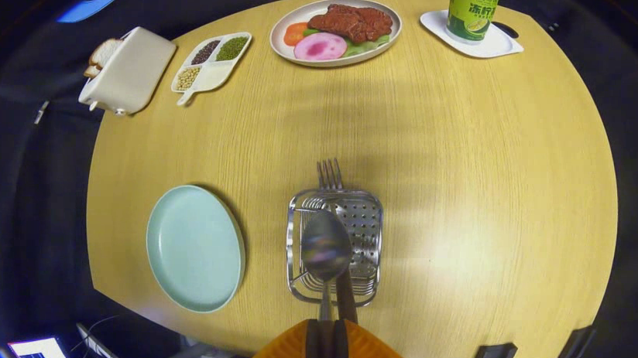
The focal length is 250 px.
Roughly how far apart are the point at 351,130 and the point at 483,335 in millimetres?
349

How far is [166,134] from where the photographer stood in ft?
1.395

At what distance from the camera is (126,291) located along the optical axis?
1.289 feet

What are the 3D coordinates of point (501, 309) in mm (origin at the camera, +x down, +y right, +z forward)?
(171, 227, 211)

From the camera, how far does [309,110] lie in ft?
1.117

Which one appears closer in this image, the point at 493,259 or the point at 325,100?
the point at 493,259

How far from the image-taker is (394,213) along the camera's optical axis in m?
0.279

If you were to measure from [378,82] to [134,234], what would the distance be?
53.0 cm

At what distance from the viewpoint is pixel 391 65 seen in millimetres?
323

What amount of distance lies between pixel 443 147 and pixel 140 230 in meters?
0.531

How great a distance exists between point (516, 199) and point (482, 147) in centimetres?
8.4

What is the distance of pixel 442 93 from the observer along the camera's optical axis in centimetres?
29.5

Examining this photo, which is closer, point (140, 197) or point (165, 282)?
point (165, 282)

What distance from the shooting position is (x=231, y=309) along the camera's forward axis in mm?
308

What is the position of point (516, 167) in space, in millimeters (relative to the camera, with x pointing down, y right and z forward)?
(-31, 243, 248)

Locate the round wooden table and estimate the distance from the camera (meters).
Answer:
(486, 168), 0.260 meters

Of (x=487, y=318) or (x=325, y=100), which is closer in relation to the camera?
(x=487, y=318)

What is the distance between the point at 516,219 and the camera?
0.771ft
